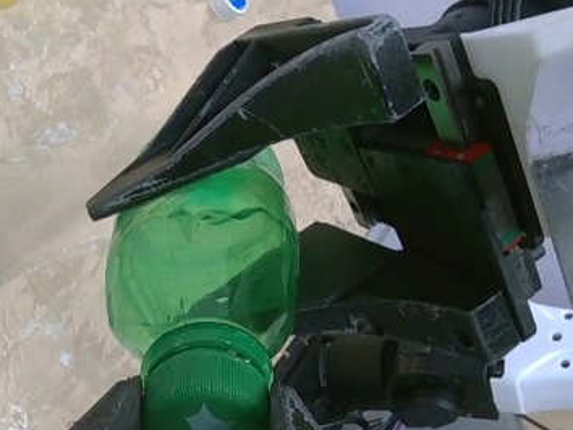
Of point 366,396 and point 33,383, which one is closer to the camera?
point 33,383

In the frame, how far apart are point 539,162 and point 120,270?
11.6 centimetres

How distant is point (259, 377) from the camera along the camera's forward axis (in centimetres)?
14.0

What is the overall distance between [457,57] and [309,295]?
91mm

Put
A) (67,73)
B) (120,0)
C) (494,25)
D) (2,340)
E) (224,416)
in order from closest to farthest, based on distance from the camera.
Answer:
(224,416)
(494,25)
(2,340)
(67,73)
(120,0)

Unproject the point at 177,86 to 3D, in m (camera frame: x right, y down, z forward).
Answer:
(-0.077, -0.089, 0.447)

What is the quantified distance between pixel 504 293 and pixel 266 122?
8.1 cm

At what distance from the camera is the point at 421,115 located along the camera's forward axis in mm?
179

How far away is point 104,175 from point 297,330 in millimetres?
210

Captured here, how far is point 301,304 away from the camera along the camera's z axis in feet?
0.69

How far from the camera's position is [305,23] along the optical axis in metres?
0.19

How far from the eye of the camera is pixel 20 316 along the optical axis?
1.047 feet

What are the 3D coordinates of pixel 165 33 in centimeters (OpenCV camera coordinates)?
(-8.4, -12.5, 44.8)

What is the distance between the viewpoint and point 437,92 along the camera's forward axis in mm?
167

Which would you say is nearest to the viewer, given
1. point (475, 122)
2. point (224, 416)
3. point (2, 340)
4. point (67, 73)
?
point (224, 416)

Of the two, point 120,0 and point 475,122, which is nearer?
point 475,122

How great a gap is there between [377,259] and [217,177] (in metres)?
0.06

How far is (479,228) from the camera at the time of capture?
0.17m

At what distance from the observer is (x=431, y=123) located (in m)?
0.18

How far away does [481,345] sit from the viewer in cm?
17.9

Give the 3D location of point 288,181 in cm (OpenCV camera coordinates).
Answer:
(0.1, -2.6, 53.2)

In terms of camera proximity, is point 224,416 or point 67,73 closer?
point 224,416
